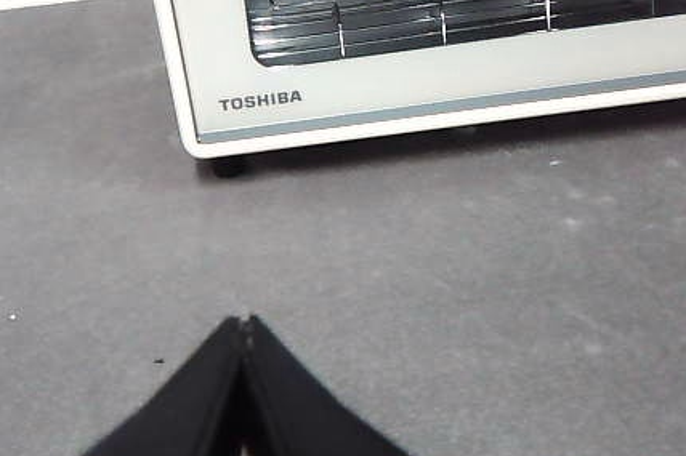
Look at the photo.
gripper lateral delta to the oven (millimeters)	103 to the right
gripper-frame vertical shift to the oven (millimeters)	29 up
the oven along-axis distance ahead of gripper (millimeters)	248
